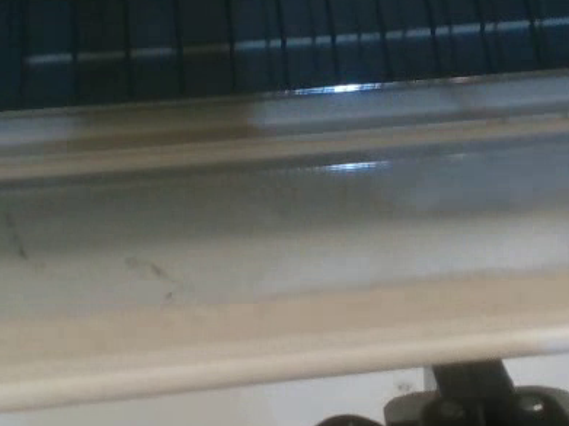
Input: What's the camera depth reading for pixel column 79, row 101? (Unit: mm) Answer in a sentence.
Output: Pixel column 79, row 101 sits about 415 millimeters away.
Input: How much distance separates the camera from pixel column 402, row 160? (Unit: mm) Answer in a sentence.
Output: I'd estimate 415 millimeters.
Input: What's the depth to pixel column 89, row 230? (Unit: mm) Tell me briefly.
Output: About 400 millimeters.
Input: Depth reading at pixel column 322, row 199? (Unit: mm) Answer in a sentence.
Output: The depth is 407 millimeters.
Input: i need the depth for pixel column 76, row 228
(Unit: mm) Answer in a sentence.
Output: The depth is 400 millimeters.
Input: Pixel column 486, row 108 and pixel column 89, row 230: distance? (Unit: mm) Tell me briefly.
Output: Close to 192 millimeters.
